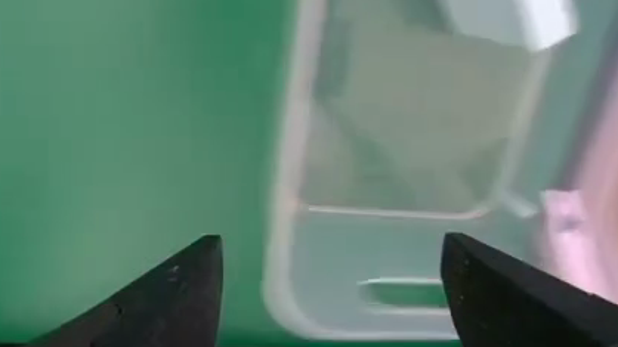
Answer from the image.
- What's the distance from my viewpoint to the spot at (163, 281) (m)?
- 0.078 m
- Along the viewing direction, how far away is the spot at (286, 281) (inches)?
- 9.8 in
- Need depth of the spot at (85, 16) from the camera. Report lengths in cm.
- 18.4 cm
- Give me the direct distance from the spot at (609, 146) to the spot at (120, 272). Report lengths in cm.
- 26.0 cm
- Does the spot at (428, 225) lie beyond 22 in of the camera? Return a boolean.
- false
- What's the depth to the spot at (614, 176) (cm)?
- 26.8 cm
